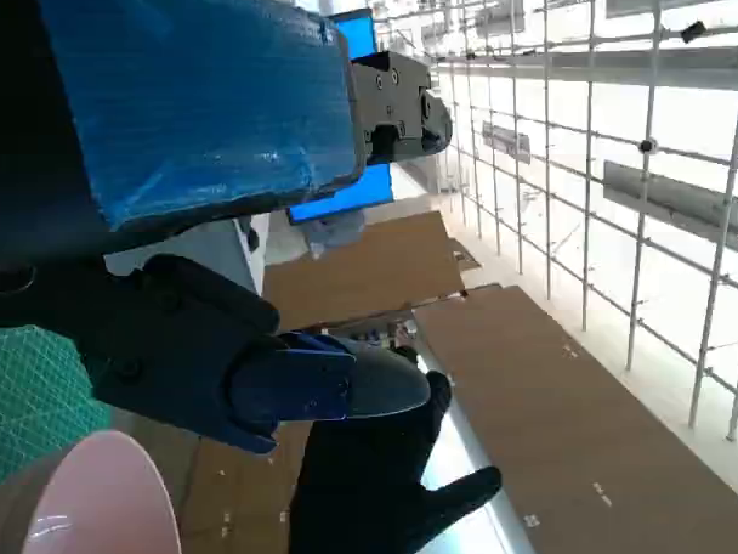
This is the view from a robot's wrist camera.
Looking at this photo, what's the depth of the spot at (582,444)? Roughly is fine.
Answer: 2.4m
Tell me the distance from the viewpoint to the spot at (197,516). Roughly is fine.
Answer: 2.3m
Depth of the spot at (592,249) minus depth of the spot at (601,411)? Roughly is fine.
Answer: 1.1m
Say the depth of the spot at (691,143). Roughly is fine.
Answer: 2.6m
Compute the depth of the spot at (524,478) in camera coordinates. Roughly is fine.
Answer: 2.3m
Along the viewing direction, how far away is the spot at (544,541)? Roughly is fine.
Answer: 2.0m
Measure the spot at (544,541) to the spot at (197,516), straight line. Roughly is fine.
Answer: 1.6m
